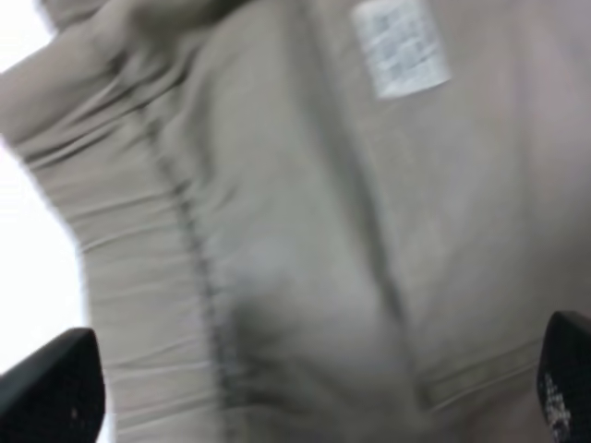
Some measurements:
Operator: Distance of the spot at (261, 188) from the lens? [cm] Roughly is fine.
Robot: The camera is 21 cm from the spot at (261, 188).
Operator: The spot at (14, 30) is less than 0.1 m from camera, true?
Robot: no
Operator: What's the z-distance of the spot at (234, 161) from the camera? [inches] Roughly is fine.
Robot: Approximately 8 in.
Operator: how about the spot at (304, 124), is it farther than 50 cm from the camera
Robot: no
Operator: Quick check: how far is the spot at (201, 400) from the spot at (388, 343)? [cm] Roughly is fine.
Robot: 7 cm or so.
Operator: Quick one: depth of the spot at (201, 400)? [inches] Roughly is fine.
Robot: I'd estimate 8 in.
